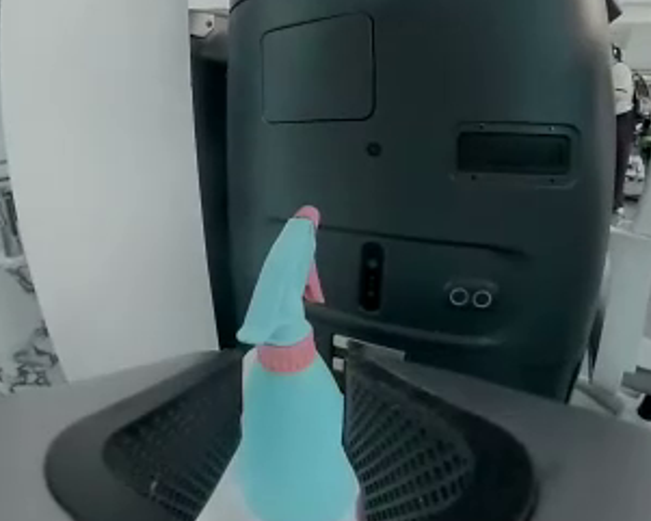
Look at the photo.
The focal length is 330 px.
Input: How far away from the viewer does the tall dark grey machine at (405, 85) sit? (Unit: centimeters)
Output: 30.4
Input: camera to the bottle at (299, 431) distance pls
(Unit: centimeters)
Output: 15.5
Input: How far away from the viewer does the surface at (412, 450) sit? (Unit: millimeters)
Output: 82
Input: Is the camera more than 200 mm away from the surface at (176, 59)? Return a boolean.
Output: true
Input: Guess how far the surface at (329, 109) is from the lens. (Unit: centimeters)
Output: 34.6
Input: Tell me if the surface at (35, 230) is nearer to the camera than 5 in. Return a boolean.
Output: false
